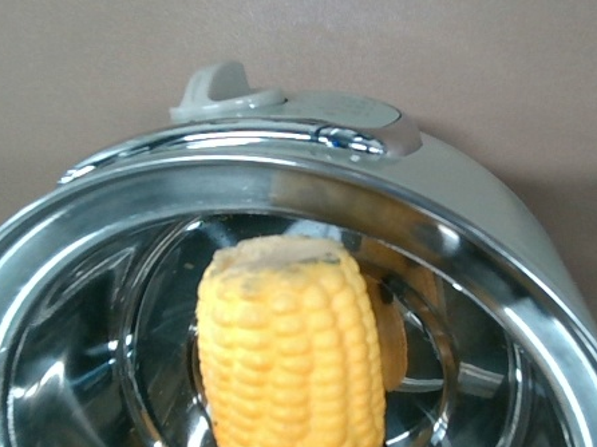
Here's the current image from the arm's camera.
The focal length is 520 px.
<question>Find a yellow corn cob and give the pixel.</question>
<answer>[292, 379]</answer>
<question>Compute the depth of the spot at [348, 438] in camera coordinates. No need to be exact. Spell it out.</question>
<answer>twelve centimetres</answer>
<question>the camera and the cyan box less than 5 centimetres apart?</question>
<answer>cyan box not found</answer>
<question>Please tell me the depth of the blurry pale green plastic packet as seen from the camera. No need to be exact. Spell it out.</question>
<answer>no blurry pale green plastic packet visible</answer>
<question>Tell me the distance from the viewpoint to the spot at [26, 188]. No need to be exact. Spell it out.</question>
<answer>thirty-one centimetres</answer>
